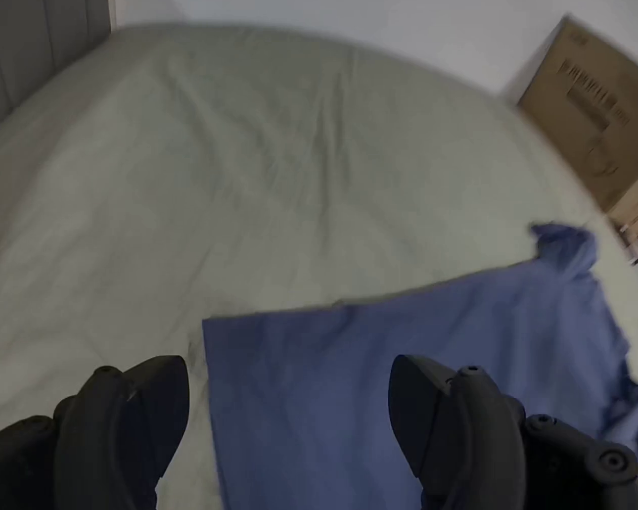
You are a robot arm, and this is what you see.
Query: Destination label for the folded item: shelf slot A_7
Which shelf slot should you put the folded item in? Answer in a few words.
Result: Shelf slot A_7
Query: Find out if the spot at x=378, y=366 is farther than 12 cm from the camera
Write 1 for yes and 0 for no.
Result: 1
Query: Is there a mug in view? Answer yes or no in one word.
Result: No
Query: What's the camera's distance to the spot at x=79, y=186?
Result: 21.1 cm
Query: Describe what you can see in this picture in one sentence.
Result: A blue cloth, partly bunched up on its right side, lies on a pale greenish sheet in front of black gripper fingers, with a brown cardboard box at the upper right.
Query: camera distance: the spot at x=380, y=382 less than the spot at x=258, y=84? Write 1 for yes and 0 for no.
Result: 1
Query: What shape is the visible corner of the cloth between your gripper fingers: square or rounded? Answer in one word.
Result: Square
